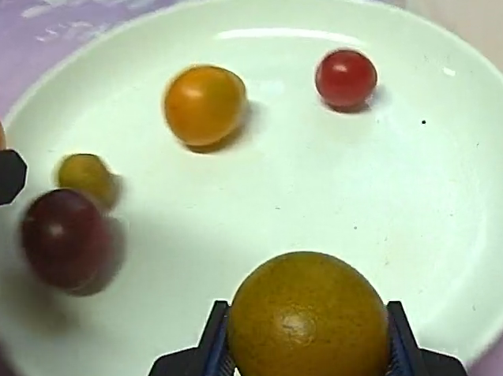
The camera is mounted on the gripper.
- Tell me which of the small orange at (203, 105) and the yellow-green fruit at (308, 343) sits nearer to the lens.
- The yellow-green fruit, I think.
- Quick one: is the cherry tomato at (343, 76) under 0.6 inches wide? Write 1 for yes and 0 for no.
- 0
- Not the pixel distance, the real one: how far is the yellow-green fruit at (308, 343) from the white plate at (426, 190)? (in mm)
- Best guess: 131 millimeters.
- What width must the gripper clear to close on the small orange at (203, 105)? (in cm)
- About 3.9 centimeters, judging by the image.
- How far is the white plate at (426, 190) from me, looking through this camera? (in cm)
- Somewhere near 21.4 centimeters.
